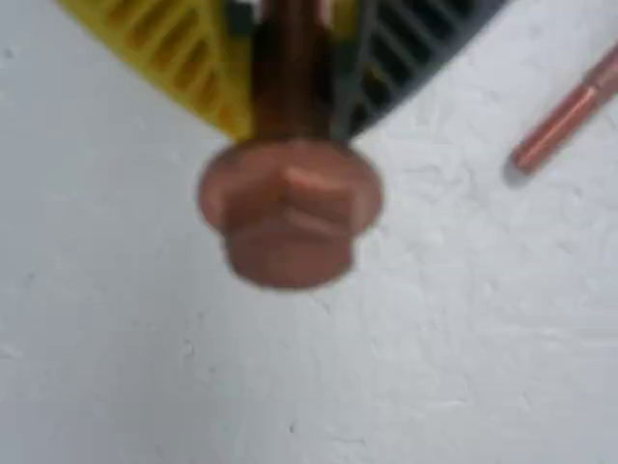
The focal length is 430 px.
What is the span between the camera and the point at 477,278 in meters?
0.255

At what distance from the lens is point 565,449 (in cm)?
22.9

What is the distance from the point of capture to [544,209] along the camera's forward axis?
256 millimetres

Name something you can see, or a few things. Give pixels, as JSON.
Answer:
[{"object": "loose copper rod", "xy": [570, 110]}, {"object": "copper bolt", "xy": [291, 207]}]

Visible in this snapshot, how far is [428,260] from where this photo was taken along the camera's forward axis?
26.3 centimetres

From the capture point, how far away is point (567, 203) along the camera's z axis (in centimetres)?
25.4

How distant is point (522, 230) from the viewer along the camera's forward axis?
25.6cm

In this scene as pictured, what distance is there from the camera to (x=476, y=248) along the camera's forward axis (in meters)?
0.259
